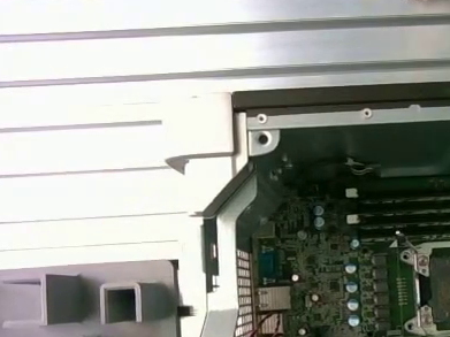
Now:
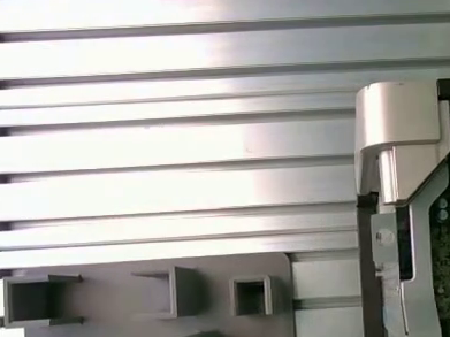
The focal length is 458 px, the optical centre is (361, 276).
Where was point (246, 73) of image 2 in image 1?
[133, 79]
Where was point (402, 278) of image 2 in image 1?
[208, 291]
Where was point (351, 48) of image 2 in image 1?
[237, 55]
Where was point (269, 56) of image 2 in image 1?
[156, 63]
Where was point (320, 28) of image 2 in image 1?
[207, 34]
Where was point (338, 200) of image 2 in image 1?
hidden
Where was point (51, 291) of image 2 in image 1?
out of view
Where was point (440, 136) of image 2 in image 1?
[234, 148]
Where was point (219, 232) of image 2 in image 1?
[104, 239]
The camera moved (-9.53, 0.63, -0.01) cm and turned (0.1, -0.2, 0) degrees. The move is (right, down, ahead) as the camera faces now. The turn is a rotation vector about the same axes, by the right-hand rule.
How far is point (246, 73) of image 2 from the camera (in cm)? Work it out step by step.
In image 1: (133, 79)
Lens distortion: small
Without the rotation = (133, 79) rotated by (-0.1, 0.2, 0) degrees = (135, 80)
Parallax in x = 135 - 246 = -111 px
Pixels from centre = 135 - 361 = -226 px
Depth = (focal length * move right - pixels from centre * move ahead) / parallax = (458 * (-9.53) - (-226) * (-0.01)) / (-111) = (-4364.74 - 2.26) / (-111) = -4367 / (-111) = 39.3 cm
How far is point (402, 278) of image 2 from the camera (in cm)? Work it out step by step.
In image 1: (208, 291)
Lens distortion: small
Without the rotation = (208, 291) rotated by (-0.1, 0.2, 0) degrees = (210, 292)
Parallax in x = 210 - 402 = -192 px
Pixels from centre = 210 - 361 = -151 px
Depth = (focal length * move right - pixels from centre * move ahead) / parallax = (458 * (-9.53) - (-151) * (-0.01)) / (-192) = (-4364.74 - 1.51) / (-192) = -4366.25 / (-192) = 22.7 cm
